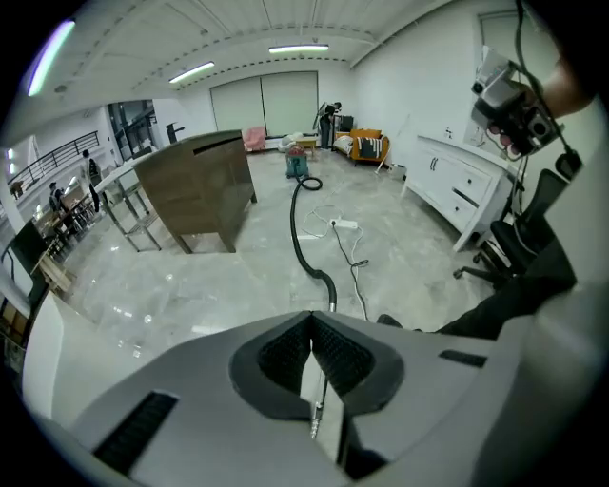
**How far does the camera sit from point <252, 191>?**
Point <252, 191> is at a depth of 136.9 cm.

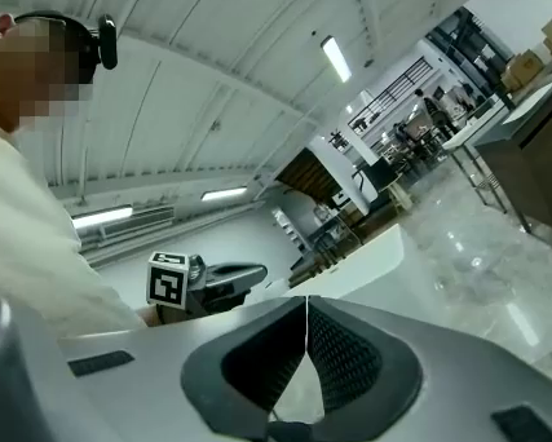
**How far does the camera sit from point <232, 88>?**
Point <232, 88> is at a depth of 203.3 cm.

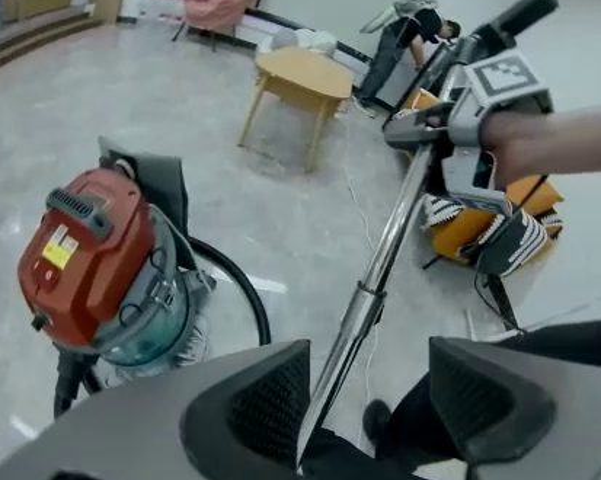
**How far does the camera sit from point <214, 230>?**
Point <214, 230> is at a depth of 86.8 cm.

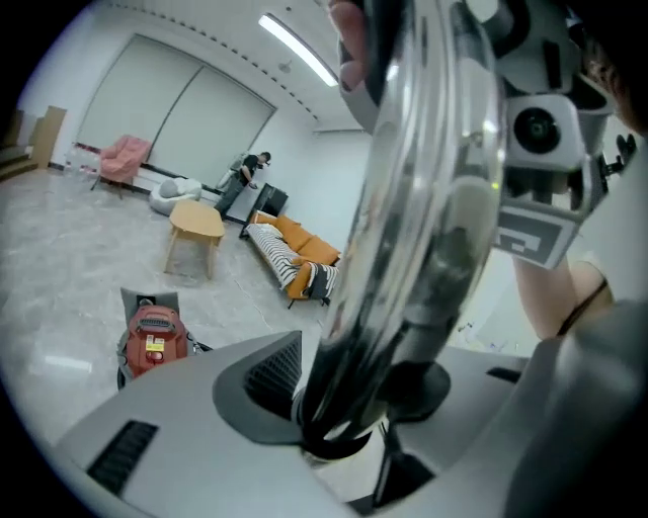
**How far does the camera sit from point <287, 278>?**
Point <287, 278> is at a depth of 149.0 cm.

